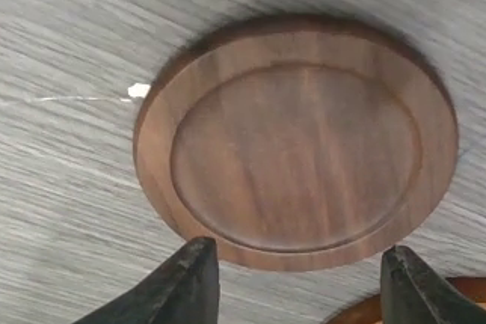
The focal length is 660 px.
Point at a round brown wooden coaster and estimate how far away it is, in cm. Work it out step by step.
Location: (293, 143)
Edge pixels: (135, 143), (456, 143)
Size in pixels = 456 − 135 = 321 px
Actual size ≈ 8.7 cm
Depth = focal length × actual size / size in pixels = 660 × 8.7 / 321 = 17.9 cm
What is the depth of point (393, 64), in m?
0.16
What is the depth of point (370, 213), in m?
0.20
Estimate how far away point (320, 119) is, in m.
0.17
